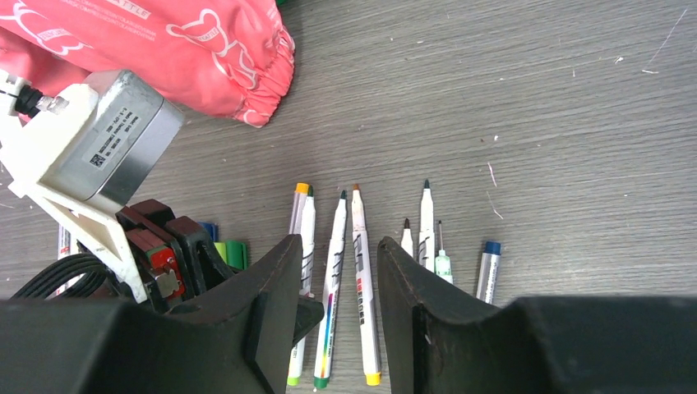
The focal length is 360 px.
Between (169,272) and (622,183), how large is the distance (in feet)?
0.809

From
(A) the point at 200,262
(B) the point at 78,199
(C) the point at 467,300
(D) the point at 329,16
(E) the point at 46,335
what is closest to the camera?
(E) the point at 46,335

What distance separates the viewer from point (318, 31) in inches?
11.19

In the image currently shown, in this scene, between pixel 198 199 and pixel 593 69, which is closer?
pixel 593 69

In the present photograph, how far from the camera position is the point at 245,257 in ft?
0.881

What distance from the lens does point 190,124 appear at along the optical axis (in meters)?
0.308

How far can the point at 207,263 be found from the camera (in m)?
0.146

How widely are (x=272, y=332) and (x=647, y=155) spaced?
239mm

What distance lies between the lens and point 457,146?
0.240 metres

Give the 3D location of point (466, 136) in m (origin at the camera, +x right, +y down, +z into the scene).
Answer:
(0.083, -0.044, 0.240)

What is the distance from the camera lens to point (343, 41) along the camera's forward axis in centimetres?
27.7

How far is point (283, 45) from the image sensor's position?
0.837 ft

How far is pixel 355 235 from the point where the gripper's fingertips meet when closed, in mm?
95

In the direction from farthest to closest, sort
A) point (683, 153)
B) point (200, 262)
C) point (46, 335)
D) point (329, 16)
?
1. point (329, 16)
2. point (683, 153)
3. point (200, 262)
4. point (46, 335)

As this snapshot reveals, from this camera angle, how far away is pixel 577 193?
21.6 centimetres

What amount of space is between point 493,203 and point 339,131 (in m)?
0.120

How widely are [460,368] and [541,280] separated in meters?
0.194

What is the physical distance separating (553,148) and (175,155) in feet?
0.956

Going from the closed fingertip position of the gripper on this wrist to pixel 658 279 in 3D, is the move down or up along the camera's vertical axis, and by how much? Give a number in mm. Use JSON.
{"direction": "down", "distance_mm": 26}

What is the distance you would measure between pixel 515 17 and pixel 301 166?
18.3cm

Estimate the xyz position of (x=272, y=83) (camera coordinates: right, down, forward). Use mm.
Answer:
(-52, -86, 259)

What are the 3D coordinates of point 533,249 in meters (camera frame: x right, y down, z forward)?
(0.117, 0.029, 0.218)

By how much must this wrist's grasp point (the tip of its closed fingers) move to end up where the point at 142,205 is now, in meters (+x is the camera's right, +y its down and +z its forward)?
(-0.091, -0.016, 0.015)

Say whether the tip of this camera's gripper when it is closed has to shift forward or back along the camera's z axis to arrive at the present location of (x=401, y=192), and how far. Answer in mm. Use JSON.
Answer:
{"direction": "forward", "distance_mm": 97}

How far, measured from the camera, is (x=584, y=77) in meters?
0.224

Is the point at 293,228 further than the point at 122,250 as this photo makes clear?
Yes
